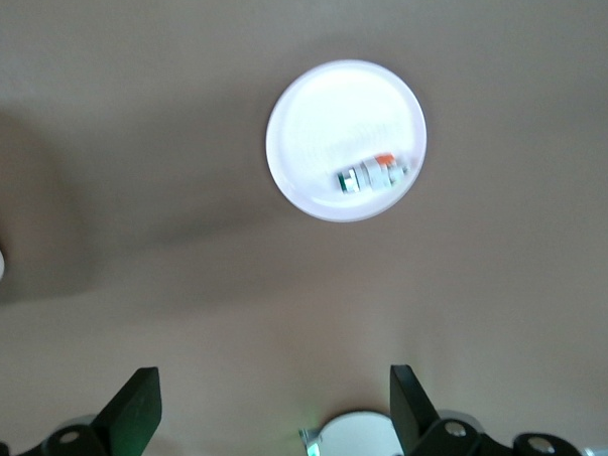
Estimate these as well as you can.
Tell me: the surface at [145, 72] or the surface at [268, 432], which is nearer the camera?
A: the surface at [268, 432]
B: the surface at [145, 72]
B
Compute the depth difference, the surface at [159, 300] minus the green cap at [370, 176].
A: 14.3 centimeters
B: 10.0 centimeters
B
What is the depth value of the surface at [420, 98]?
A: 93.5 centimeters
B: 45.1 centimeters
C: 10.5 centimeters
D: 21.7 centimeters
B
i need the depth for the surface at [14, 230]
A: 49.2 centimeters
B: 73.2 centimeters
A
Say the depth of the surface at [423, 261].
A: 54.5 centimeters
B: 36.3 centimeters
A
What is the true 3D distance from the green cap at [370, 176] to the surface at [14, 230]?
A: 45.3 centimeters
B: 26.5 centimeters
A
